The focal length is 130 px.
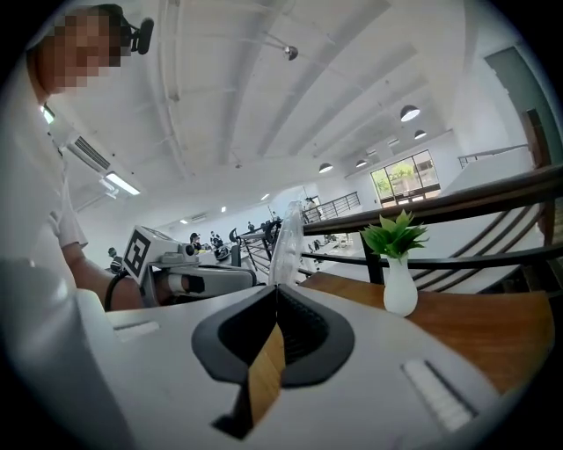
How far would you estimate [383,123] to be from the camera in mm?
3645

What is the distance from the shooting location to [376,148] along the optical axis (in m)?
4.586

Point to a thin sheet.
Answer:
[286, 235]

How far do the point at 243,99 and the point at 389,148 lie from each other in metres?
5.777

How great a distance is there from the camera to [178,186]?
3626mm

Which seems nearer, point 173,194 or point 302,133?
point 173,194

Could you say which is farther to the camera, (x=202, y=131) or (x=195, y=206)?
(x=195, y=206)

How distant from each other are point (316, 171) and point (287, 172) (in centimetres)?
150.9

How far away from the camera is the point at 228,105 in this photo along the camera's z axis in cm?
221.6

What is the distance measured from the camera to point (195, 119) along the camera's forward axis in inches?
86.04

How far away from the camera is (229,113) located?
2445 millimetres

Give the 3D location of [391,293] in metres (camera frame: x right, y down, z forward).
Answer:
(0.319, 0.209, 0.284)

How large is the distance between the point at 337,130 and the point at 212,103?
14.089 feet

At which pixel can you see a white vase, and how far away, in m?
(398,274), 0.266 m

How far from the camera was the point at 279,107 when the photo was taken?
9.196 ft

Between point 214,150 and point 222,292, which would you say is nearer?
point 222,292

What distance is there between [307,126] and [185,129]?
3608mm

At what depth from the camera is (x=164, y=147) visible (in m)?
2.297

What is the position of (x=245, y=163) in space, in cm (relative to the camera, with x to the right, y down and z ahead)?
(-118.7, -201.9, 453.0)
